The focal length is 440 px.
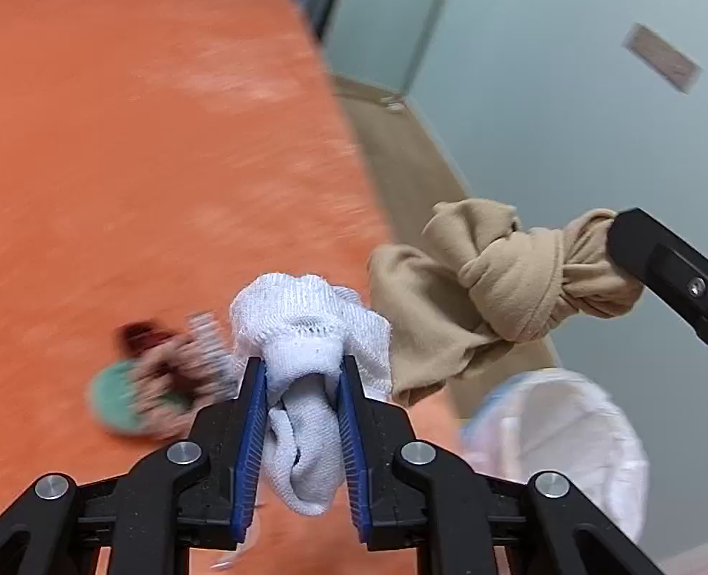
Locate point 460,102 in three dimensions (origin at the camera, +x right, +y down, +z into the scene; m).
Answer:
(0.465, -0.764, 1.710)

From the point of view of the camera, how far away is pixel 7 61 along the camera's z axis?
51.5 cm

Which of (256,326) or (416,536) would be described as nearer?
(416,536)

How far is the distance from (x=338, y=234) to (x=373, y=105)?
1738 millimetres

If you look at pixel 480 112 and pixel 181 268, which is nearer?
pixel 181 268

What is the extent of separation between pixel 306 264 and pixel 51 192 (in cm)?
30.6

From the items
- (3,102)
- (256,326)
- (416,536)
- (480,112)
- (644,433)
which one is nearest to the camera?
(416,536)

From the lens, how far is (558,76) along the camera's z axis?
1227 millimetres

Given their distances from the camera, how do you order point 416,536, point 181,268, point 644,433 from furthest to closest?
1. point 644,433
2. point 181,268
3. point 416,536

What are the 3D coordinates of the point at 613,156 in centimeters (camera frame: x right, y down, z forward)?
(75.7, -35.3, 106.8)

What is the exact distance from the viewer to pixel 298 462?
0.367ft

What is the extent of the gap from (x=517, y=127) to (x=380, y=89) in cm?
93.8

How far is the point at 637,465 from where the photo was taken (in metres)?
0.45

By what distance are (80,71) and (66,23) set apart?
258 mm

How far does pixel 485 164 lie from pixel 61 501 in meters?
1.70

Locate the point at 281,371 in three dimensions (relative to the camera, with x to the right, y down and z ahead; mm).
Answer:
(-19, 22, 115)

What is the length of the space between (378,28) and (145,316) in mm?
1988

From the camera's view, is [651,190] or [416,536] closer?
[416,536]

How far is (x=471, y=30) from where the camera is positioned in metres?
1.62

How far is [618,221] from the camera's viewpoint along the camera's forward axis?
0.13 meters

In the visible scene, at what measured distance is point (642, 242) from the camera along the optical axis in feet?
0.40

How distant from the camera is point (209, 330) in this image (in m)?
0.32

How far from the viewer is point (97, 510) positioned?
0.213 ft
